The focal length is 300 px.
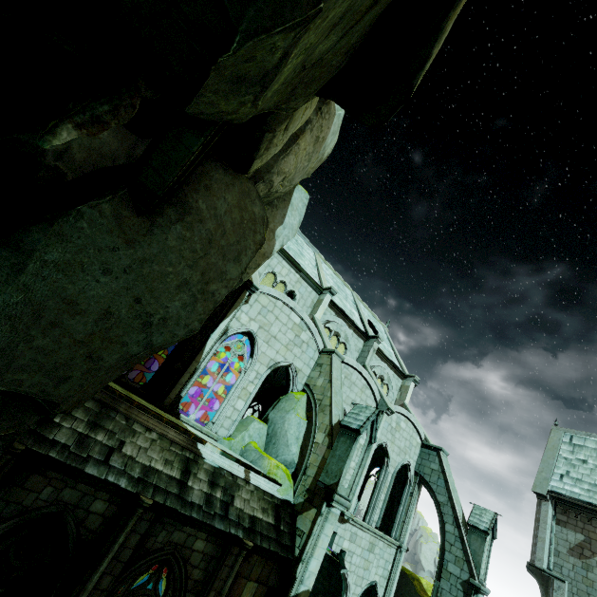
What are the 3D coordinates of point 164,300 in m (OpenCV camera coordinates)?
(-2.69, 0.04, 6.14)

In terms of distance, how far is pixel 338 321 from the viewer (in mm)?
22744

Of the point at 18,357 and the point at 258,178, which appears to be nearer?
the point at 18,357

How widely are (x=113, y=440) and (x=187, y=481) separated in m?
2.48

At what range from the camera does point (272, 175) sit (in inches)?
341

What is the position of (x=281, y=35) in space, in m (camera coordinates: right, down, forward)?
(-0.13, -2.04, 2.36)

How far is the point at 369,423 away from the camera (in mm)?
11825

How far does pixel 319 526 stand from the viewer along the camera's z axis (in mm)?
10363

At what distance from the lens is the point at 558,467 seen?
20.5m

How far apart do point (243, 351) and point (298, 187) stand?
7.80 meters

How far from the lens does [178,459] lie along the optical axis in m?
9.17

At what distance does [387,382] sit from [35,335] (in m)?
24.6

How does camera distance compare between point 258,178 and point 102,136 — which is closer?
point 102,136

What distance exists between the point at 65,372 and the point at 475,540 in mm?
21445

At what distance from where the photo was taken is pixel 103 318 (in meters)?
5.47

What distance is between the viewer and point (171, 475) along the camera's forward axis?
8.73 metres

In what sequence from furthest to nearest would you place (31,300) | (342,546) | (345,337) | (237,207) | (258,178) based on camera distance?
(345,337) > (342,546) > (258,178) > (237,207) > (31,300)

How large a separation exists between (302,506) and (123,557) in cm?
606

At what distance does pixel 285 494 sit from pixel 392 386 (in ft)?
54.4

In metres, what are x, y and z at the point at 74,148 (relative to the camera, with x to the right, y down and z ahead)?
(-3.64, -2.44, 4.97)

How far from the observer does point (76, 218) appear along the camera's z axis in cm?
448

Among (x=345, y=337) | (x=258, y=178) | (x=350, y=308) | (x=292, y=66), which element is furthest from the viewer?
(x=350, y=308)

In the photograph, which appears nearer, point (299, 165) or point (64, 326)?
point (64, 326)
